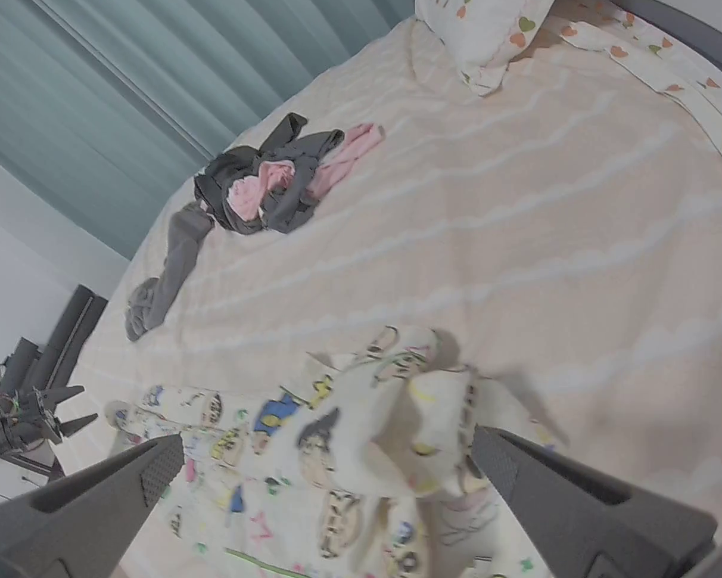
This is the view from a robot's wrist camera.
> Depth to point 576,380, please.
Roughly 16.1 centimetres.
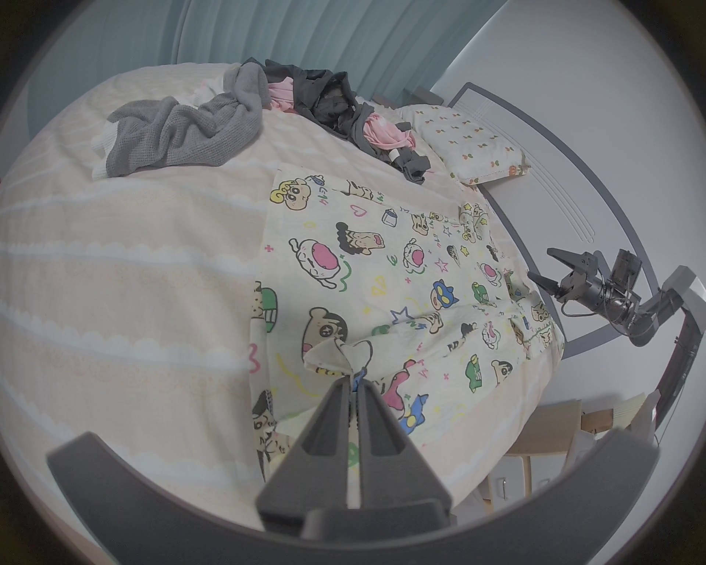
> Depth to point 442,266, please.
Roughly 27.0 centimetres.
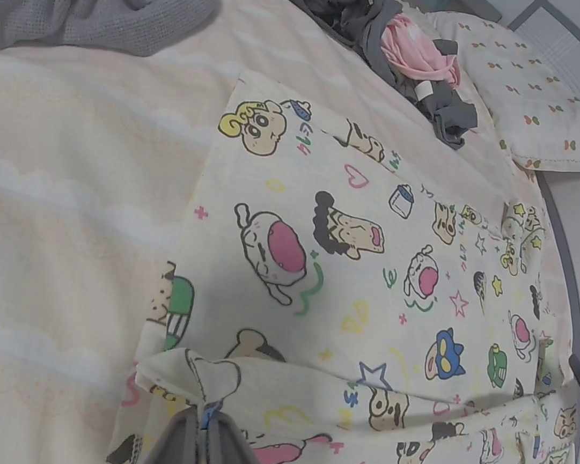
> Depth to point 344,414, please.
Roughly 13.4 centimetres.
